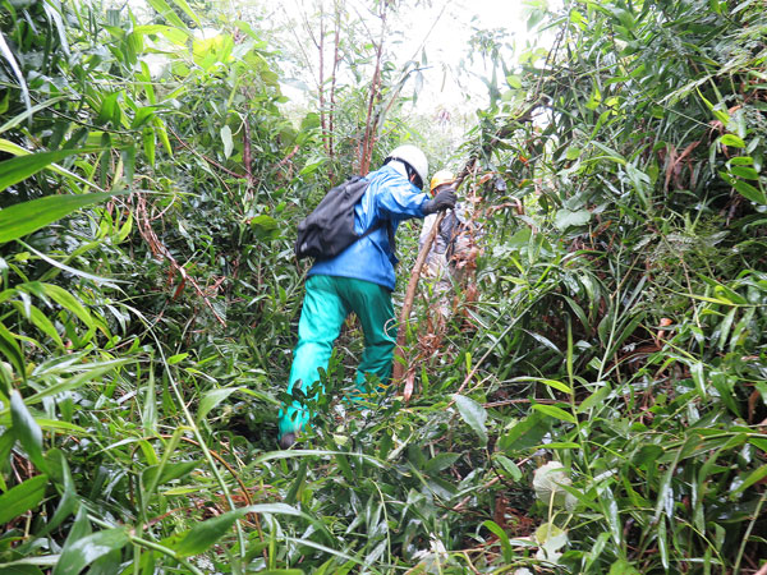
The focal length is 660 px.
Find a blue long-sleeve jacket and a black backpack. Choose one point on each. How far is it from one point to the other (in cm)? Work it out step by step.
Blue long-sleeve jacket: at (376, 243), depth: about 325.2 cm
Black backpack: at (334, 222), depth: about 313.4 cm
Offset in the image plane: about 21.8 cm
Depth offset = 325.2 - 313.4 = 11.8 cm
Straight-line distance = sqrt(offset in the image plane^2 + depth offset^2) = sqrt(21.8^2 + 11.8^2) = 24.8 cm
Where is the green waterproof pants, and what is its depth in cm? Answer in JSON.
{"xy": [329, 327], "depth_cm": 312.2}
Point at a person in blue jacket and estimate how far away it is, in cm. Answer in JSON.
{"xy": [359, 283], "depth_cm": 315.6}
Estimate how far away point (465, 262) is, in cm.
222.5
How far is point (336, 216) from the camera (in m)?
3.15
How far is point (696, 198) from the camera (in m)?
1.82
